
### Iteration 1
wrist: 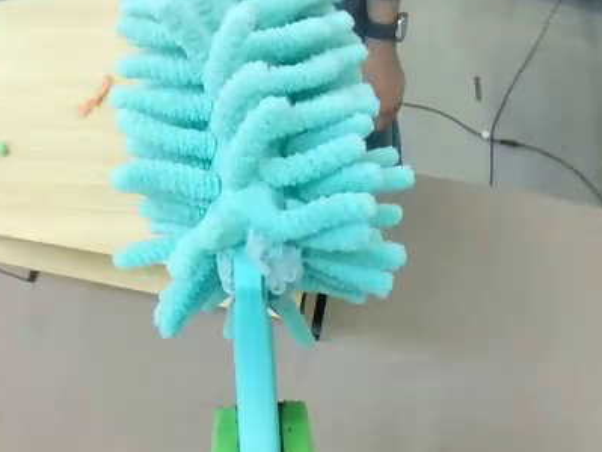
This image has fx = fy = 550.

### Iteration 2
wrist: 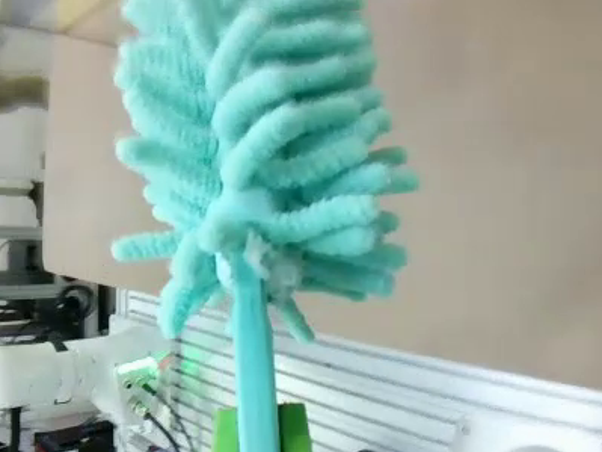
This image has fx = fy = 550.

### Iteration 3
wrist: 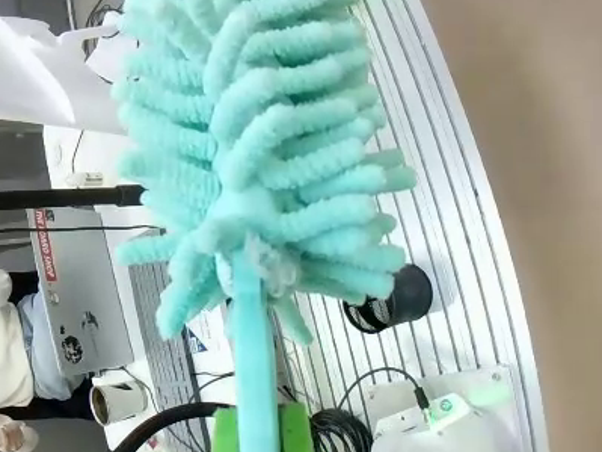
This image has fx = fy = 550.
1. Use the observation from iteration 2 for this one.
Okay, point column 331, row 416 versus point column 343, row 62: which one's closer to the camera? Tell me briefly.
point column 343, row 62
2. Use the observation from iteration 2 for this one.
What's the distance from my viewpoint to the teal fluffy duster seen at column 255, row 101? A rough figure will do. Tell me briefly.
The teal fluffy duster seen at column 255, row 101 sits about 13 cm away.
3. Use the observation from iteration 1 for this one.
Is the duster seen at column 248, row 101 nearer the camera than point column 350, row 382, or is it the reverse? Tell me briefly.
It looks like the duster seen at column 248, row 101 is nearer.
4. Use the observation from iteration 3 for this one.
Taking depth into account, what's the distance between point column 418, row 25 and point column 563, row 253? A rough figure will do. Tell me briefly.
Looks like 34 cm.
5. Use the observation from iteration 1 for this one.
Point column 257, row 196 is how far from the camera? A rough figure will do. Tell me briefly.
13 cm, roughly.
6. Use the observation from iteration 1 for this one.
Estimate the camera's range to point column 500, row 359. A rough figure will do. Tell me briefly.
Its depth is about 57 cm.
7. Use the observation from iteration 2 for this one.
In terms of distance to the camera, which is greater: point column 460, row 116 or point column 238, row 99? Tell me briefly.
Point column 460, row 116 is the more distant one.
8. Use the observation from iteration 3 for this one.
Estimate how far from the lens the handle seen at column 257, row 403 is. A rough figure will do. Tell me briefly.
The depth is 12 cm.
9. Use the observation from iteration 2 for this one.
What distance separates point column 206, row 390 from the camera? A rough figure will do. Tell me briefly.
The camera is 91 cm from point column 206, row 390.
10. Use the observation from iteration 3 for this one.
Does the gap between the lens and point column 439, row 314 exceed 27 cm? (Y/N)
Y
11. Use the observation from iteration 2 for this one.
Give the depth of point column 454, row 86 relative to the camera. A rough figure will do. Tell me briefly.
Close to 53 cm.
